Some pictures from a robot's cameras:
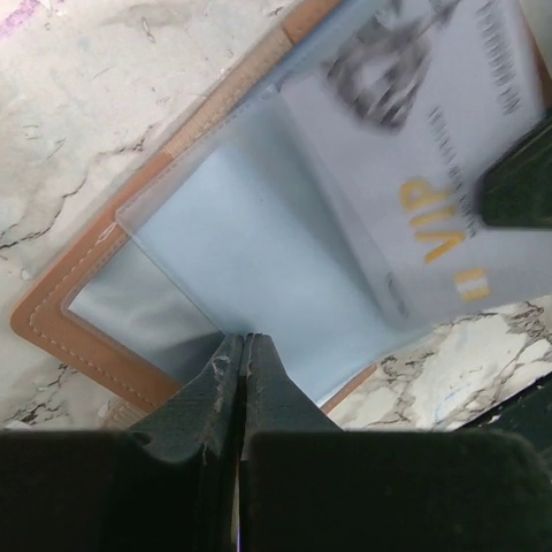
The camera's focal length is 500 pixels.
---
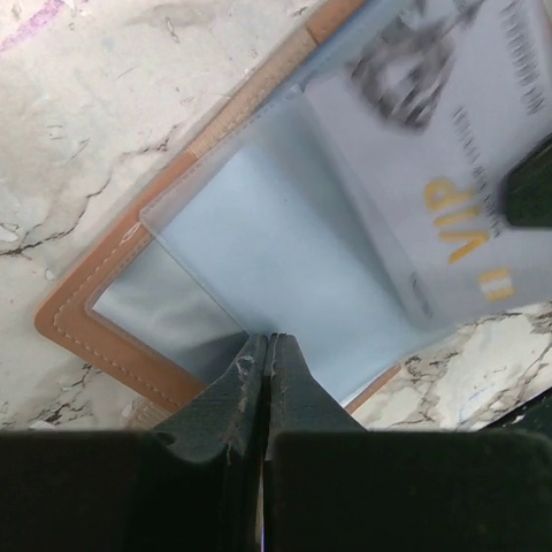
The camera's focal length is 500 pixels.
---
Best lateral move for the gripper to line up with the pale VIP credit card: right.
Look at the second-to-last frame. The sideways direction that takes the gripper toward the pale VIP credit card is right.
